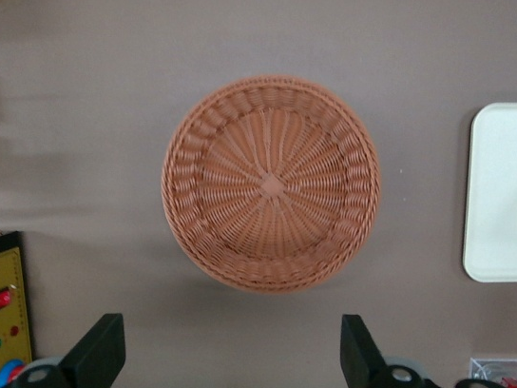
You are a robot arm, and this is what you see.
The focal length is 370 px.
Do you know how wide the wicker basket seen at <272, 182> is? 29.3 centimeters
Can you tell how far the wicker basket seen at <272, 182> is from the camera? 53.9 centimeters
